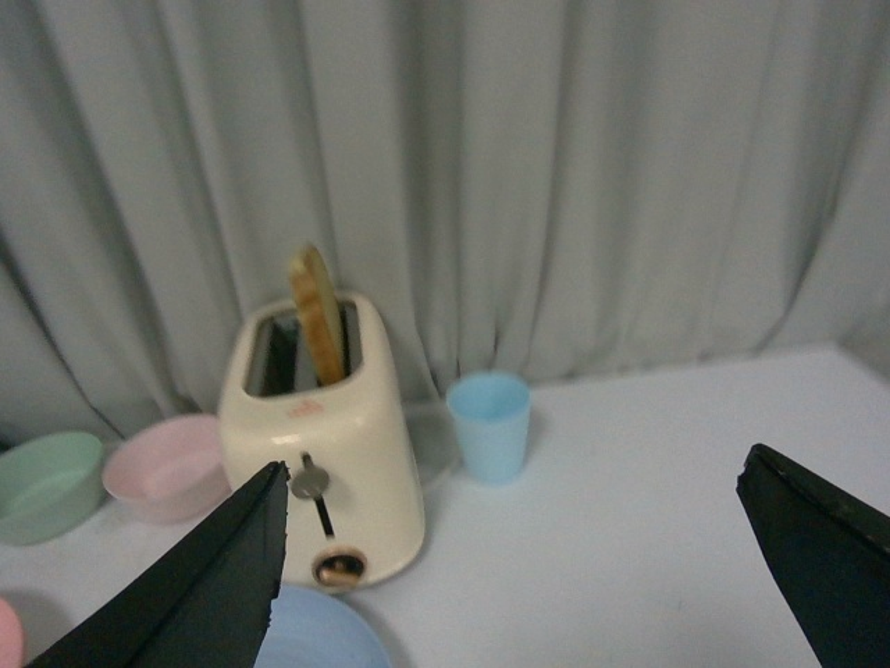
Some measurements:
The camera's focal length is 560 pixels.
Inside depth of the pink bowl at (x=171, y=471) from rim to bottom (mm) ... 42 millimeters
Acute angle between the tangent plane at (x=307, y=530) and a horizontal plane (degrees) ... 86°
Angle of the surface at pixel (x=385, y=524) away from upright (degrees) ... 5°
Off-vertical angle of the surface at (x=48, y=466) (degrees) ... 29°
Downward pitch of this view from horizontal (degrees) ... 30°
